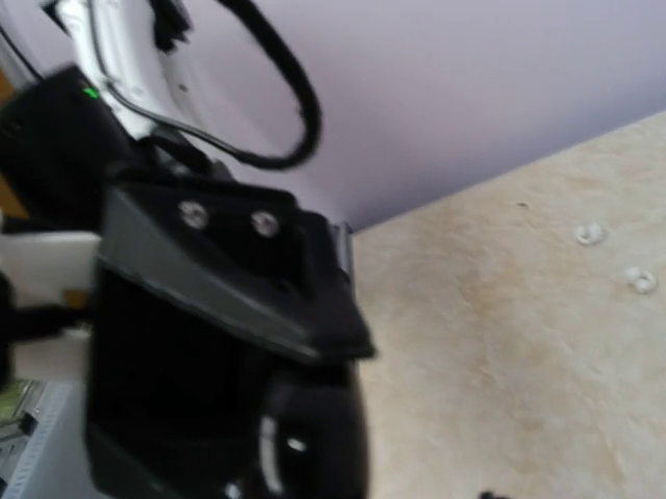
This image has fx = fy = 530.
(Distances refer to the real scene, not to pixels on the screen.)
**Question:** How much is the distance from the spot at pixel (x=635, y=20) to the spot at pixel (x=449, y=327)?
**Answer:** 500 mm

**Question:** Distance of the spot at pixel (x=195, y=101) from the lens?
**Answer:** 456 mm

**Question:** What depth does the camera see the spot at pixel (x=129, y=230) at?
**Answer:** 130 mm

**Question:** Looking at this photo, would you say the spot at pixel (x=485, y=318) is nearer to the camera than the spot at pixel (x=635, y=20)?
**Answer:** yes

